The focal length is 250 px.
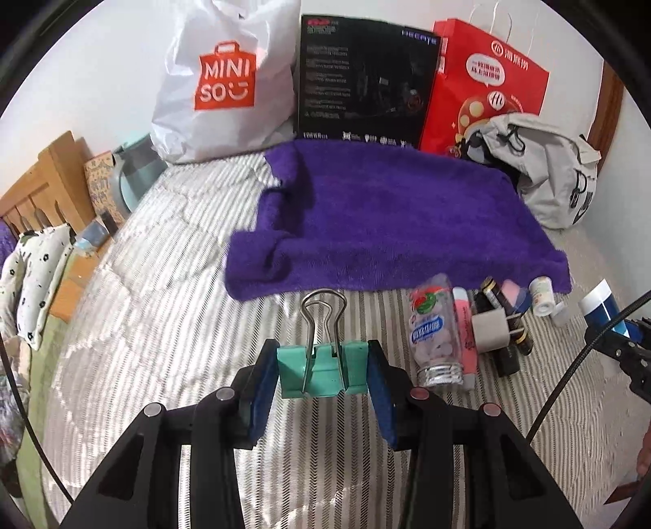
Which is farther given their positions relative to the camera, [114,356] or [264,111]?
[264,111]

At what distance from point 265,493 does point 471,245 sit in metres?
0.291

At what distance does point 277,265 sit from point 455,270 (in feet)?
0.479

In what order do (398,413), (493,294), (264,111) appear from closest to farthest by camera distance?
1. (398,413)
2. (493,294)
3. (264,111)

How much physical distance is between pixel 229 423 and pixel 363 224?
0.718 feet

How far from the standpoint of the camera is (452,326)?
0.145 metres

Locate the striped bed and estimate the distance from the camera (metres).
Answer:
[162, 325], 0.175 metres

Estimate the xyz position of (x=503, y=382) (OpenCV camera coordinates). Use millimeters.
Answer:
(148, 81, 151)

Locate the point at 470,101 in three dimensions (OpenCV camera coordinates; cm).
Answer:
(23.5, -28.5, 26.5)

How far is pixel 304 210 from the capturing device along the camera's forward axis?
0.253 meters

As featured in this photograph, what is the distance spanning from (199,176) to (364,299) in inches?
11.69

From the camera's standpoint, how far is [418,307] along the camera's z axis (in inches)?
6.84

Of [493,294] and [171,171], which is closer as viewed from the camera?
[493,294]

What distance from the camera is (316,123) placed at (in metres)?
0.349

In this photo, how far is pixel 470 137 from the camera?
0.312m

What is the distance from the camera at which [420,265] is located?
186 millimetres

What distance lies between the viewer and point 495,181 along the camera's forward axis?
0.982 feet

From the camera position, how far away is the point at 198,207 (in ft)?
0.882
